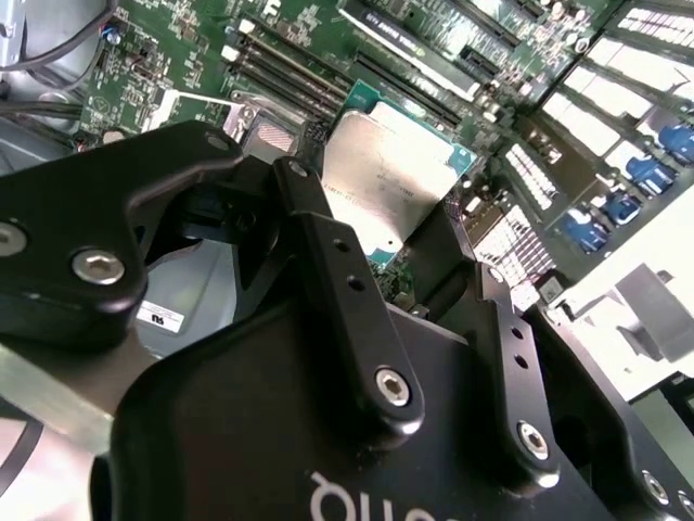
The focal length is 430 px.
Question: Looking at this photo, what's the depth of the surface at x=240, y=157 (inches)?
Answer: Its depth is about 4.3 in.

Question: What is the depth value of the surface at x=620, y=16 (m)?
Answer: The surface at x=620, y=16 sits about 0.273 m away.

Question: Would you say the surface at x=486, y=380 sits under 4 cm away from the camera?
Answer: no

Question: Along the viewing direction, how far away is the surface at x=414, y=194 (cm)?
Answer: It's about 15.1 cm away.

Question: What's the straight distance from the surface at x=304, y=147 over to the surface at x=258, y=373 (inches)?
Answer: About 3.7 in apart.

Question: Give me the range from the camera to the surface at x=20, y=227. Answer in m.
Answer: Approximately 0.061 m.

